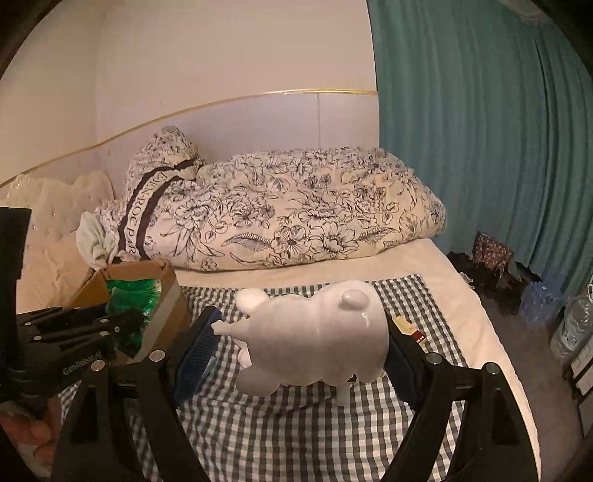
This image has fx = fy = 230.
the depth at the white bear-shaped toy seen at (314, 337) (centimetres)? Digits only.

8.8

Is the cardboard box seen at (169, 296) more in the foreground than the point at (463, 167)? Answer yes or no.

yes

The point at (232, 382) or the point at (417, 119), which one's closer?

point at (232, 382)

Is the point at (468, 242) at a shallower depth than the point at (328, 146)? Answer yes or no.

no

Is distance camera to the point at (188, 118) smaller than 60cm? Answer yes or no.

no

